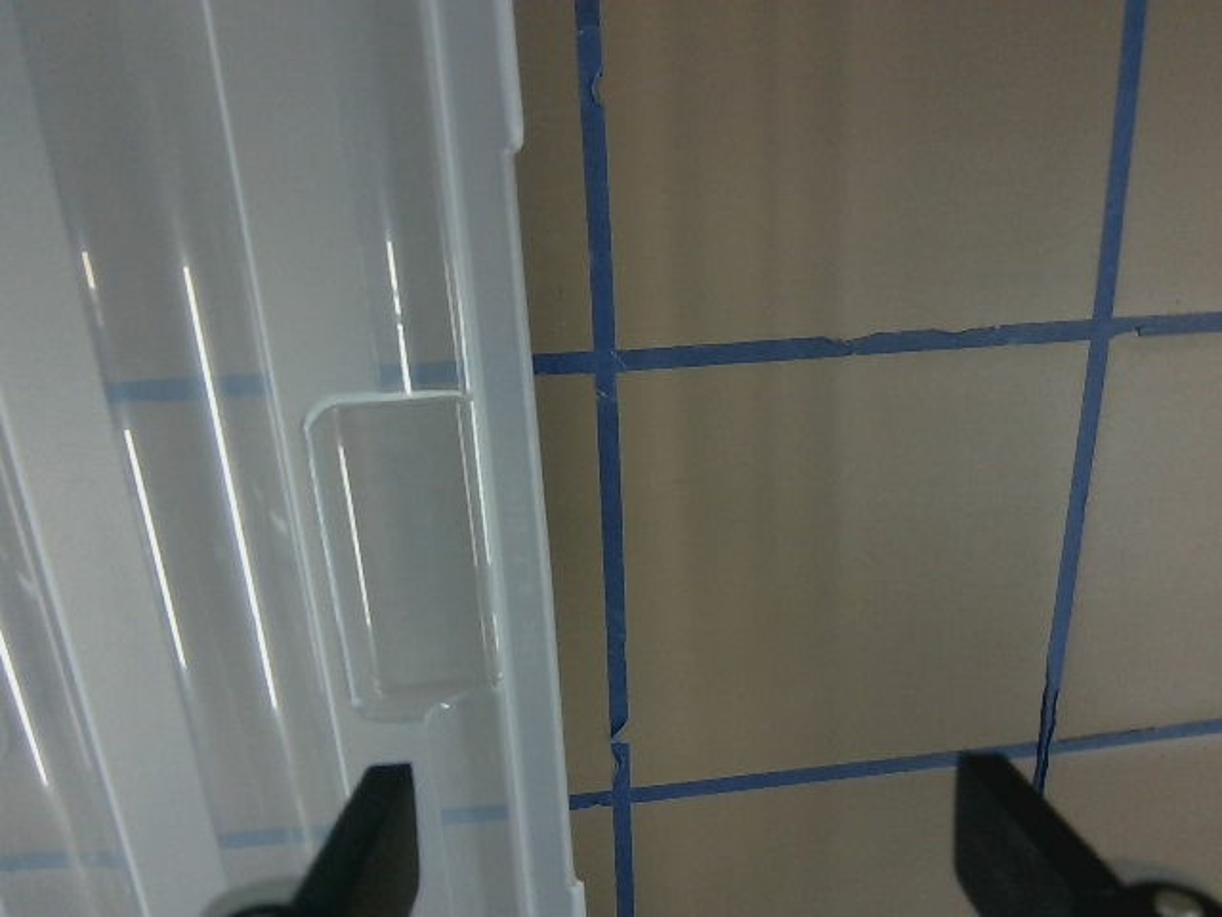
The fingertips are 26 cm off the table.
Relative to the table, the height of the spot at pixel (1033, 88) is 0 cm.
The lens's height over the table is 39 cm.
